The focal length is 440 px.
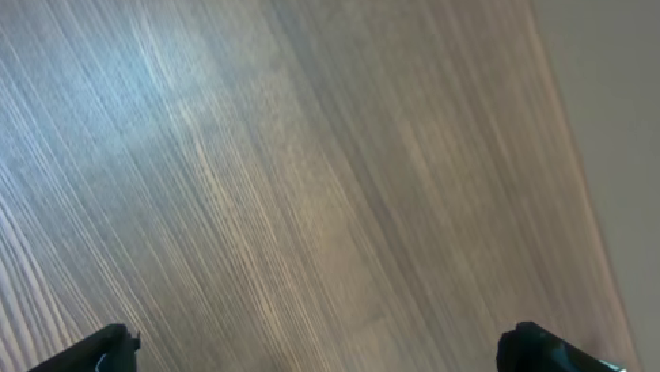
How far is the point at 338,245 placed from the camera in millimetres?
378

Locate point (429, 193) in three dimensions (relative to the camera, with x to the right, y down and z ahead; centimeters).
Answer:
(9.3, 0.7, 41.4)

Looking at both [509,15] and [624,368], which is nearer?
[509,15]

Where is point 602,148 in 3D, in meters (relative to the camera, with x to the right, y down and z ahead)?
(0.286, -0.039, 0.464)

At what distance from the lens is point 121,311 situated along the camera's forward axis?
31.2 cm

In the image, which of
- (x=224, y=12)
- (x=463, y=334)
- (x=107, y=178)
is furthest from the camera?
(x=463, y=334)

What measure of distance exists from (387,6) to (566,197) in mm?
281

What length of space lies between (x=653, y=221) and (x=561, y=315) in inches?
5.23

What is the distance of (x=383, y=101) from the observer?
0.398 meters

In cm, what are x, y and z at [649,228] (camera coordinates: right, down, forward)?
(32.9, 4.4, 45.3)

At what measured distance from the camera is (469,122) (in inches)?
17.05

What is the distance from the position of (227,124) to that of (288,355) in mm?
193

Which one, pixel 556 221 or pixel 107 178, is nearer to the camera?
pixel 107 178

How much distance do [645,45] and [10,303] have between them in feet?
1.782

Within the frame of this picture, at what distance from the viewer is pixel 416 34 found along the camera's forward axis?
41.4cm

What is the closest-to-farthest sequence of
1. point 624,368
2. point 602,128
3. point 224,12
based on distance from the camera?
point 224,12
point 602,128
point 624,368

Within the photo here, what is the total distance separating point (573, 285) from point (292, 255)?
0.326 metres

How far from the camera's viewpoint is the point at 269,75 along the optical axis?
0.359 meters

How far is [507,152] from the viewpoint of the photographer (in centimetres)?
45.1

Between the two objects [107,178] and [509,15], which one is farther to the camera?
[509,15]

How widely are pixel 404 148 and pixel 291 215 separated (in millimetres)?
123

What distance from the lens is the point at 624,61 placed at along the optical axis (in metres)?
0.413

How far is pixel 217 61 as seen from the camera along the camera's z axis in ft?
1.128
